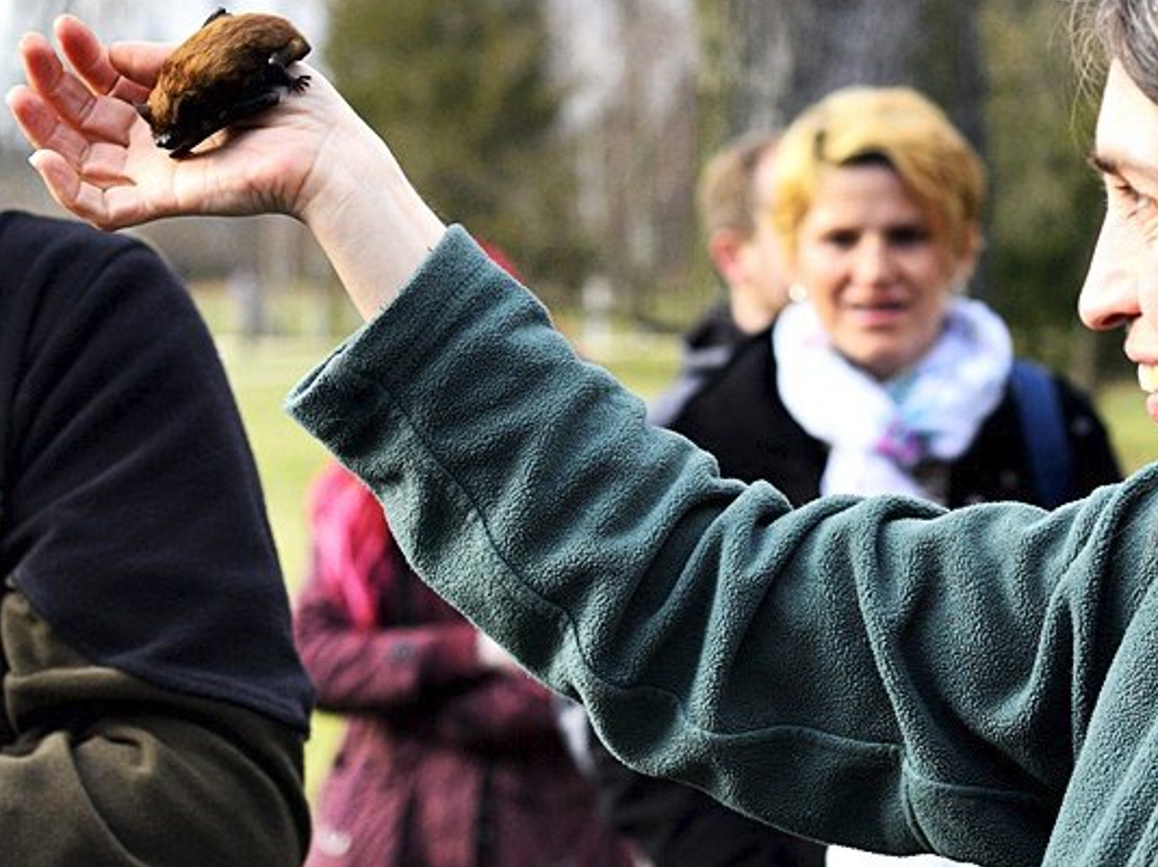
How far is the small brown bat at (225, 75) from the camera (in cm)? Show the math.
Endpoints: (145, 122), (297, 27)
Actual size ≈ 15.8 cm
Size in pixels = √((297 − 145)² + (122 − 27)²) = 179 px
Focal length ≈ 2260 px
Depth = focal length × actual size ÷ size in pixels = 2260 × 15.8 ÷ 179 = 199.5 cm
